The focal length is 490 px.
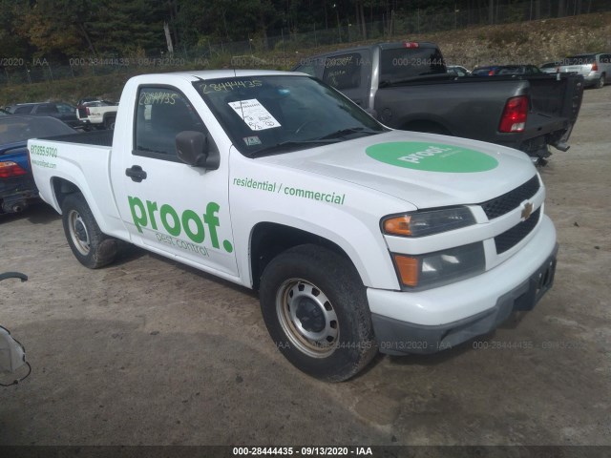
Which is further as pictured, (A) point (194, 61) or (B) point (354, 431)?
(A) point (194, 61)

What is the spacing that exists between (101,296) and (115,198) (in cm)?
96

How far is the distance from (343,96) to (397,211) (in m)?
2.24

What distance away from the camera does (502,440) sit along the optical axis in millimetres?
2502

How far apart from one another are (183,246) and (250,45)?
44.1 metres

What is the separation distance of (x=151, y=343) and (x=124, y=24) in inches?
2269

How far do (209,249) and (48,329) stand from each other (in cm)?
166

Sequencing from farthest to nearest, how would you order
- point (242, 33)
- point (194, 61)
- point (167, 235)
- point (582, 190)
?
point (242, 33) > point (194, 61) > point (582, 190) > point (167, 235)

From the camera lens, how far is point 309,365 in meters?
3.03

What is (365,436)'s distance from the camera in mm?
2602

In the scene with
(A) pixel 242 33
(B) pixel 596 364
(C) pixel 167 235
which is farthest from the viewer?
(A) pixel 242 33

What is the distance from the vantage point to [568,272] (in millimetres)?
4199

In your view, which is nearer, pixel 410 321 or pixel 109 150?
pixel 410 321

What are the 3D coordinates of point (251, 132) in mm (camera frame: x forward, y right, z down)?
(3322, -366, -658)

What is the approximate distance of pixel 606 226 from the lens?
5.08m

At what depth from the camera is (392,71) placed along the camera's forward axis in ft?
22.6

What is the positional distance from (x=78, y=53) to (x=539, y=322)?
59.6m

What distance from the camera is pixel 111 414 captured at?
115 inches

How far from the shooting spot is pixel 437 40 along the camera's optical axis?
36.5m

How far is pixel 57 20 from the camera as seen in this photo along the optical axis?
172 ft

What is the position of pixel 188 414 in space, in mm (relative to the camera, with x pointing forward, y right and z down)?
(2869, -686, 1089)

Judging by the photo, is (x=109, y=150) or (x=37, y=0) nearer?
(x=109, y=150)

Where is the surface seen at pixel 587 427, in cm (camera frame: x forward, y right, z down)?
(253, 146, 103)
